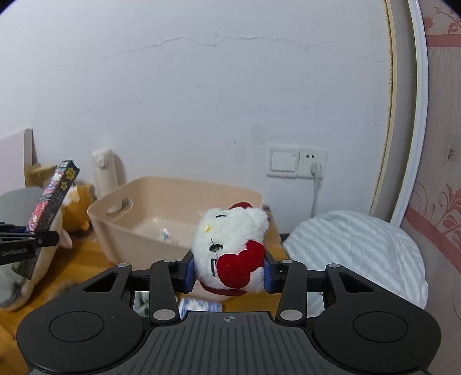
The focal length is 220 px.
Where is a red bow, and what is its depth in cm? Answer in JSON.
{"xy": [234, 270], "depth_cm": 10.8}
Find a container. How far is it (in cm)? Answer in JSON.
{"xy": [127, 239], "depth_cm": 29.6}
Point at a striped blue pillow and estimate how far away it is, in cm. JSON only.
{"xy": [360, 254], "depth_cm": 36.6}
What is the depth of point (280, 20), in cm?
39.8
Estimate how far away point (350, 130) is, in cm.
53.5
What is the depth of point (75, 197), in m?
0.44
